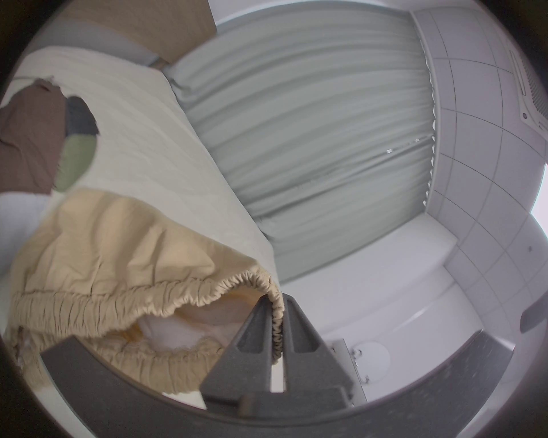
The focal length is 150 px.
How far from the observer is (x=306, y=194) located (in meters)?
1.359

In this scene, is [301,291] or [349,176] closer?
[349,176]

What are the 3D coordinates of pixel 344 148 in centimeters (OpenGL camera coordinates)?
(63.8, 64.7, -118.2)

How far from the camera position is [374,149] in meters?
1.212

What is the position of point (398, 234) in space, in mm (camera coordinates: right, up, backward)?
(1952, -239, -1897)

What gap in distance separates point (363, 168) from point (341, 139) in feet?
1.196

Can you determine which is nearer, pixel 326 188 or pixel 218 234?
pixel 218 234

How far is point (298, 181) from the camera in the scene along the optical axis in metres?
1.325

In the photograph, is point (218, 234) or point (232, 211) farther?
point (232, 211)

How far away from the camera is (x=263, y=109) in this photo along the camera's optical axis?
920 mm

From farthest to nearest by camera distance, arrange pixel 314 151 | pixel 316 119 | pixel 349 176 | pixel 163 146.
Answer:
pixel 349 176 > pixel 314 151 > pixel 316 119 > pixel 163 146

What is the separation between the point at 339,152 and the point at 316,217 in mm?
700

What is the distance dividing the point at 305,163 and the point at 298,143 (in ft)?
0.629

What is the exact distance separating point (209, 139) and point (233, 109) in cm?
28.4

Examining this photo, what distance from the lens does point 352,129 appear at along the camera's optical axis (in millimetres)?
1080

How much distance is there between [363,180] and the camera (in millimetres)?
1365

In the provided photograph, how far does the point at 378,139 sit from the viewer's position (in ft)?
3.770

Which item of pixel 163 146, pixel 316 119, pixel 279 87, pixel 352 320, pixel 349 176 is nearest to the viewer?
pixel 163 146

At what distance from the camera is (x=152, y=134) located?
0.443m

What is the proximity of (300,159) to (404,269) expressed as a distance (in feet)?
6.767

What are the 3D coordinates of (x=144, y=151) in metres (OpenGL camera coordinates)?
(-0.454, 0.239, -0.384)

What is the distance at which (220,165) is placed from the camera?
1.129 metres

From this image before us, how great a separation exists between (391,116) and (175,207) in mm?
1854
